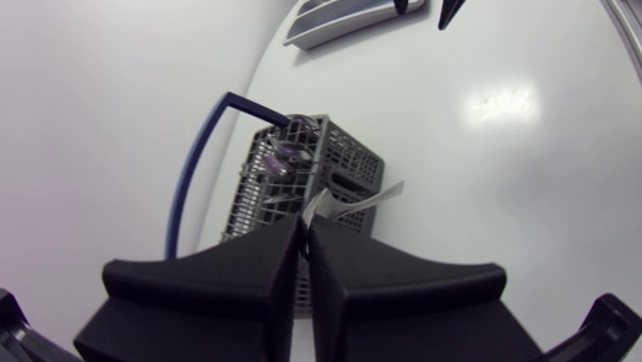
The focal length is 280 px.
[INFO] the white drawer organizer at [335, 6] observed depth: 52.9 cm
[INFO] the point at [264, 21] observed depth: 85.1 cm
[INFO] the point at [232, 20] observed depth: 76.1 cm
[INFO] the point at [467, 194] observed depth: 26.8 cm
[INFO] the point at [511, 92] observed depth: 25.6 cm
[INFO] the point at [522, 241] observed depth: 21.0 cm
